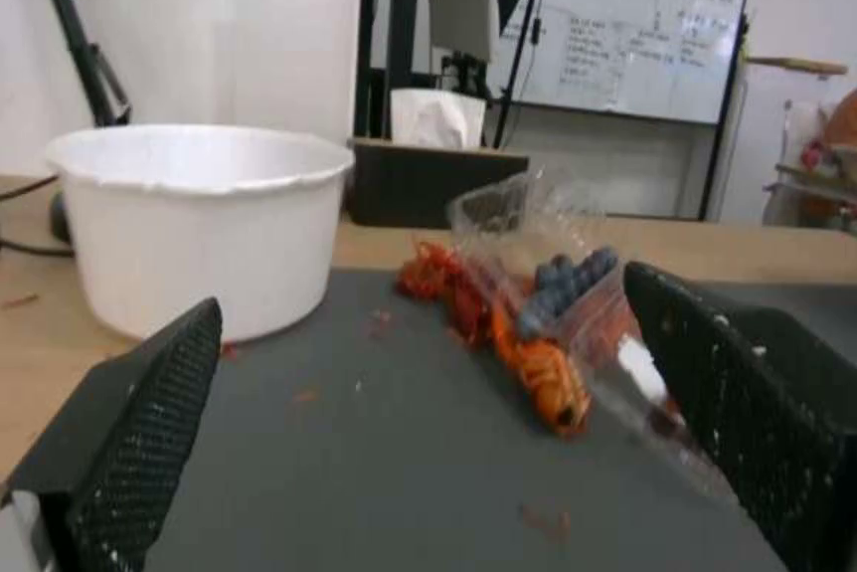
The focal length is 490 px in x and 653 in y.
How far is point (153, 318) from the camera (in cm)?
32.1
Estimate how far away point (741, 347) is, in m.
0.083
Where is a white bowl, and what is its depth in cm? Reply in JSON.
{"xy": [189, 213], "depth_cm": 29.0}
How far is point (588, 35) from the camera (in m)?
2.504
